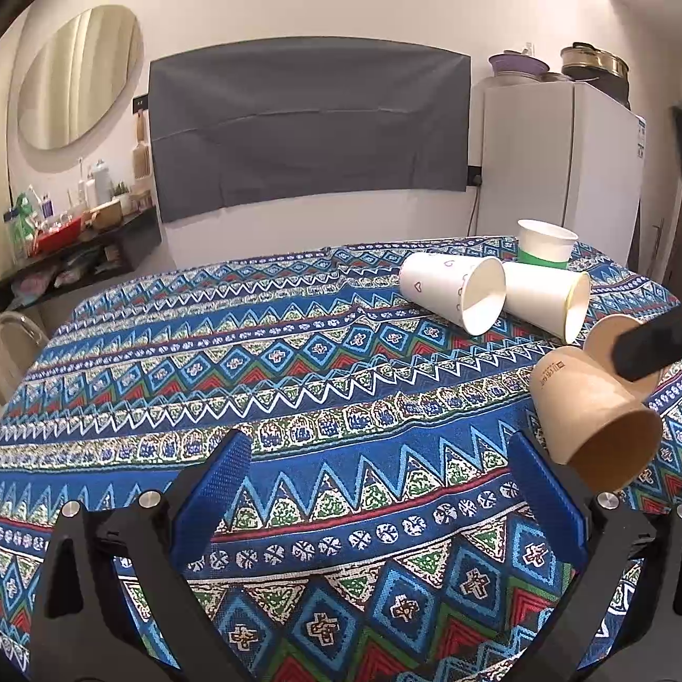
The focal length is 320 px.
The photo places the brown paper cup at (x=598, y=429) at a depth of 0.118 m.
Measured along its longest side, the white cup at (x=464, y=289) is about 0.106 m.
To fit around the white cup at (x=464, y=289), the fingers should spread 0.060 m.
